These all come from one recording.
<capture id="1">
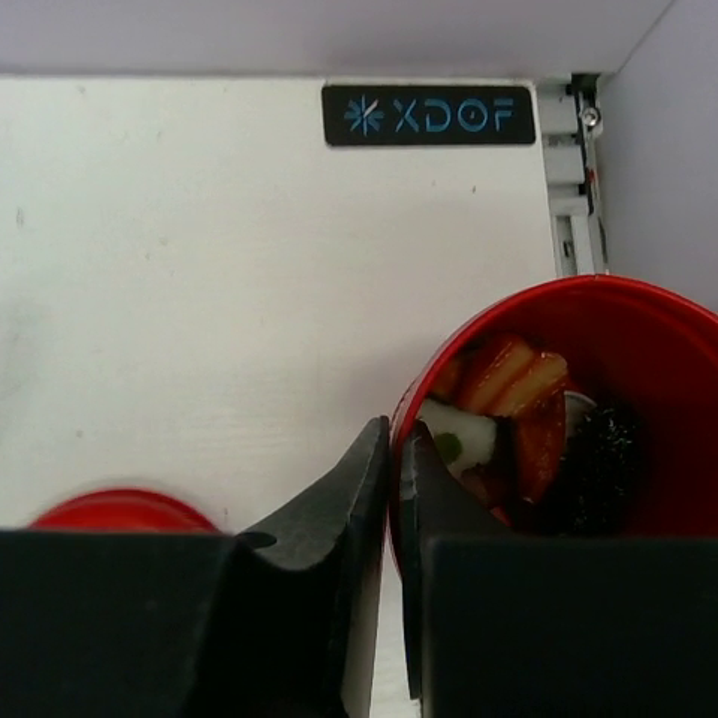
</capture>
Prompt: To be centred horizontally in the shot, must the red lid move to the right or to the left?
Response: right

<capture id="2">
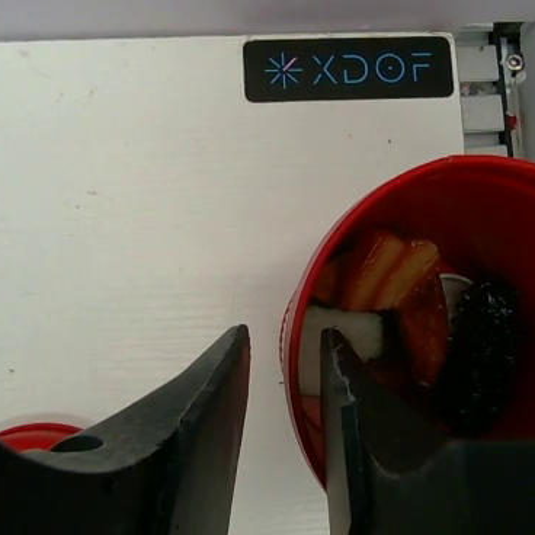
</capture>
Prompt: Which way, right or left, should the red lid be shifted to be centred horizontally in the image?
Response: right

